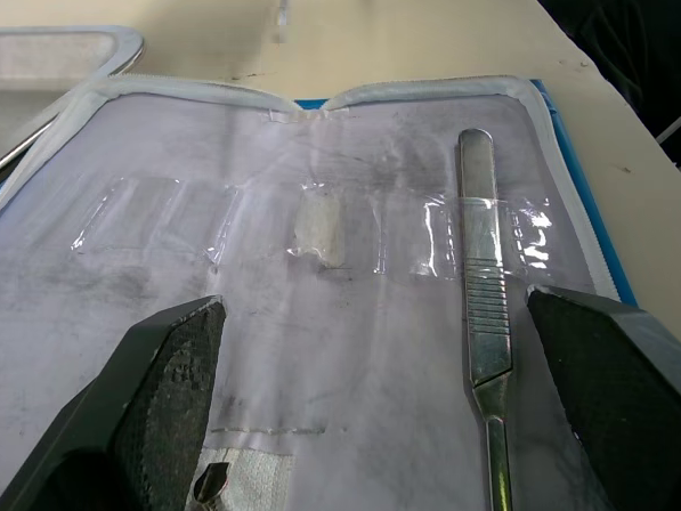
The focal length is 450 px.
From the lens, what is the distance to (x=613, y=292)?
10.4cm

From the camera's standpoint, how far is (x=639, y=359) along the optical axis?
65 millimetres

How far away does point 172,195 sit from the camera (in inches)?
5.57

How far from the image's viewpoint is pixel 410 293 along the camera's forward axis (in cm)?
10.8

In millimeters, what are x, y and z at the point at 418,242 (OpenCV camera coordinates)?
(21, -4, 120)

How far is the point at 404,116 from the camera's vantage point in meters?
0.165

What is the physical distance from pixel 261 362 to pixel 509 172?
0.311ft

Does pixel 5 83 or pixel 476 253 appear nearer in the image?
pixel 476 253

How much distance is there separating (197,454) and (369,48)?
0.677ft

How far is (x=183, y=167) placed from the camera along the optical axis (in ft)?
0.501

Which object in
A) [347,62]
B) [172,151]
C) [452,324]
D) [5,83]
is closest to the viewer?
[452,324]

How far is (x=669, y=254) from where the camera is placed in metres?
0.116

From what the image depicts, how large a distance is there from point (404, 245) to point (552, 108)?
0.091 m

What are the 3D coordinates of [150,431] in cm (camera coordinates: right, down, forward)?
(-2.7, 2.5, 6.2)

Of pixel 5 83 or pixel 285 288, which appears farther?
pixel 5 83

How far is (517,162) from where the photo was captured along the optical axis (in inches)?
5.59

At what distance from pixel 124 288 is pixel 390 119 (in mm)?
107

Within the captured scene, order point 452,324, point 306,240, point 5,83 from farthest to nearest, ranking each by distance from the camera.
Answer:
point 5,83, point 306,240, point 452,324

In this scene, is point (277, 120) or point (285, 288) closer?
point (285, 288)

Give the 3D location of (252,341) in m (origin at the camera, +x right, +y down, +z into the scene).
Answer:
(-0.020, 0.020, 0.101)

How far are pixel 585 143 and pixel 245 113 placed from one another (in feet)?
0.409

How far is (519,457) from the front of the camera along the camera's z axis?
0.082m

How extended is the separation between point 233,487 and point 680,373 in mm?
74
